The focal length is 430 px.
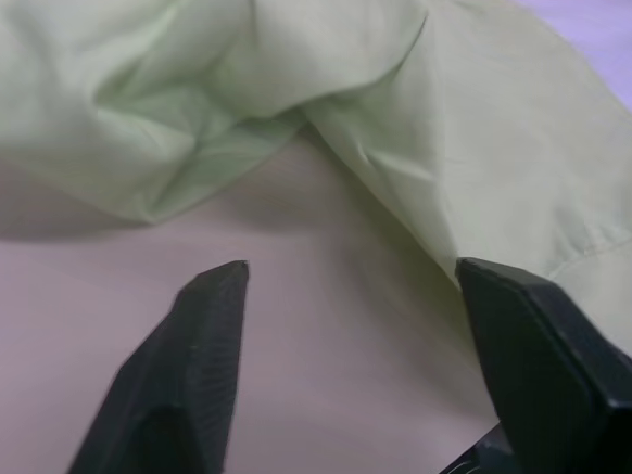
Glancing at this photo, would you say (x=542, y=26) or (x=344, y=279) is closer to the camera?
(x=344, y=279)

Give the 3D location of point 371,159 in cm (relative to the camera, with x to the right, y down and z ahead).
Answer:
(1.6, -2.2, 12.3)

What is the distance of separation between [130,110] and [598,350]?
0.369 ft

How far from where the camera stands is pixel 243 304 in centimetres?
9.5

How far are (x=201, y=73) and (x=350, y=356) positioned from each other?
0.286 ft

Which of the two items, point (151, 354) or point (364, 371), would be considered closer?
point (151, 354)

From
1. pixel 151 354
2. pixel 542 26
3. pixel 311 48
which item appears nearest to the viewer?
pixel 151 354

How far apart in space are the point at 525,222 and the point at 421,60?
6.3 cm

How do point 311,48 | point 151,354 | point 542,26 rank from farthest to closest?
point 542,26 → point 311,48 → point 151,354

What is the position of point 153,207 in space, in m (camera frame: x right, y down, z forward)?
(-0.050, -0.009, 0.132)

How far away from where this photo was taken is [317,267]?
13.6 centimetres

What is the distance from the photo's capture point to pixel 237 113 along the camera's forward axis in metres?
0.13

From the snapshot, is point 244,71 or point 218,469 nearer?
point 218,469

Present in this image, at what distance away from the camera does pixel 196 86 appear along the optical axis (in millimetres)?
117

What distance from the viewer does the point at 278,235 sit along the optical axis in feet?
0.46

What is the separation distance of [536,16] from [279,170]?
17.0 centimetres

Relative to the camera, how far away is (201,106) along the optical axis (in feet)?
0.40

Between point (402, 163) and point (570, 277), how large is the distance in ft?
0.23

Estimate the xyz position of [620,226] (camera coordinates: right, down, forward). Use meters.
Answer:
(0.111, -0.004, 0.157)

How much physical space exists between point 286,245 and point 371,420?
2.30 inches

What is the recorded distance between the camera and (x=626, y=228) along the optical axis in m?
0.16

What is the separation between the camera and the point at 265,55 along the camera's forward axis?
0.11 metres

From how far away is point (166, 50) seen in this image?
4.22 inches
